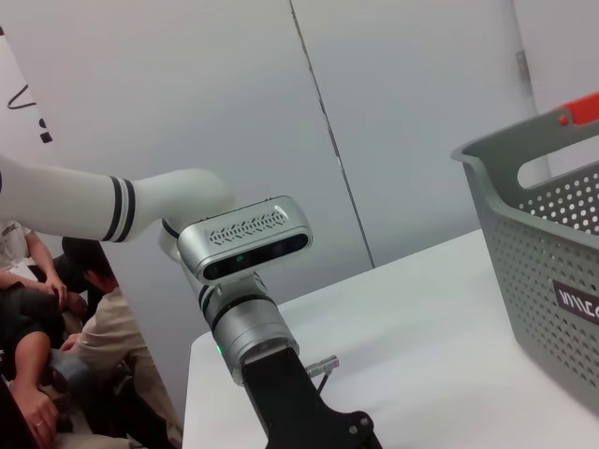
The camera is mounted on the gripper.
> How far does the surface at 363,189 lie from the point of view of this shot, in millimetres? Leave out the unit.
886
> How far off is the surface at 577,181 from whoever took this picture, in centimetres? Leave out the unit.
55.7
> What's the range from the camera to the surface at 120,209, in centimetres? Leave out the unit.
53.4
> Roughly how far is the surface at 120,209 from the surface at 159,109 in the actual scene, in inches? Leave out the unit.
13.5
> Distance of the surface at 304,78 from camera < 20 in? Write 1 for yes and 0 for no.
0
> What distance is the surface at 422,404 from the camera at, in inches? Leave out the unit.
19.9
